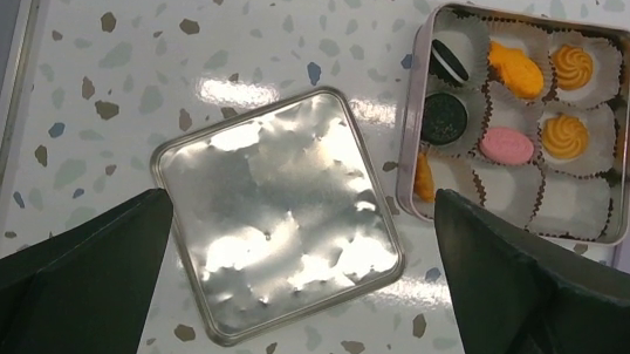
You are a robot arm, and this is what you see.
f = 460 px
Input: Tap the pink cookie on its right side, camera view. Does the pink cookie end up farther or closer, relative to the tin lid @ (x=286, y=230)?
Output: closer
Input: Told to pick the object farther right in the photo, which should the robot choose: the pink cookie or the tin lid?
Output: the pink cookie
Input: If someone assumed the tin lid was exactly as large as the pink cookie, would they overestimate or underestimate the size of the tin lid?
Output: underestimate
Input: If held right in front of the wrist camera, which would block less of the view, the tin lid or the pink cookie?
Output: the pink cookie
